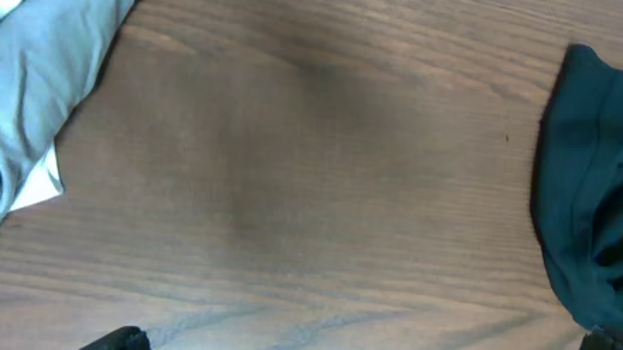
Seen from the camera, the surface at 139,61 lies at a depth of 35.0cm.
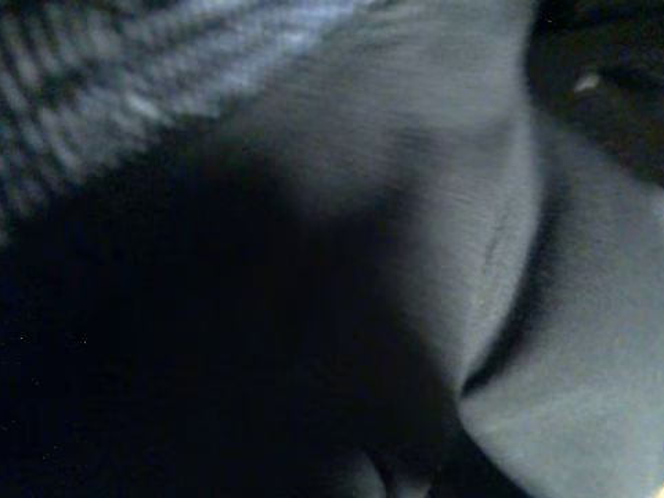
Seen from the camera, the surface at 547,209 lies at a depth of 11.7cm.
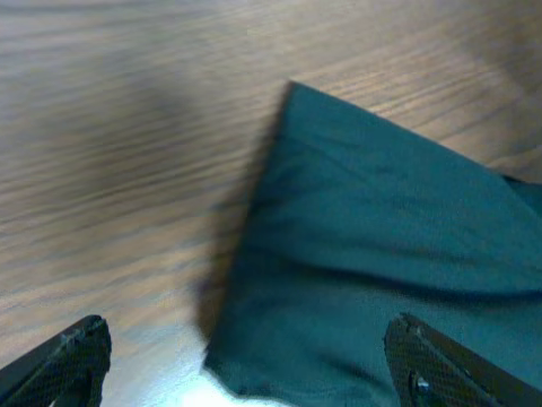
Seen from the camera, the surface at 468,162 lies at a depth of 28.1cm.
